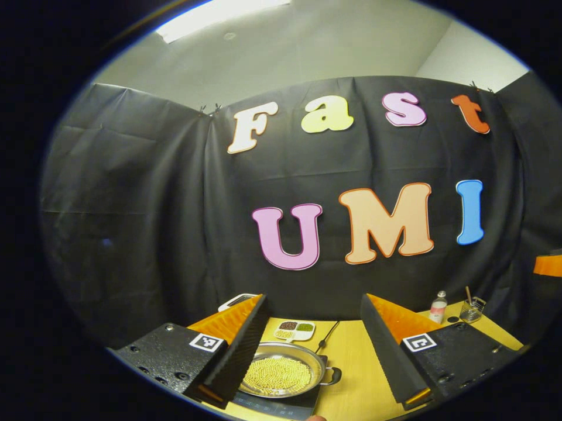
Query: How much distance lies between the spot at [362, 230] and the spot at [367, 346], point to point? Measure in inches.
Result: 19.2 inches
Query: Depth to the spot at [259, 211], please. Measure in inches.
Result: 31.1 inches
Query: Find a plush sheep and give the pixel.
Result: Can't see any plush sheep
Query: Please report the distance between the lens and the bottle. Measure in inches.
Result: 14.4 inches
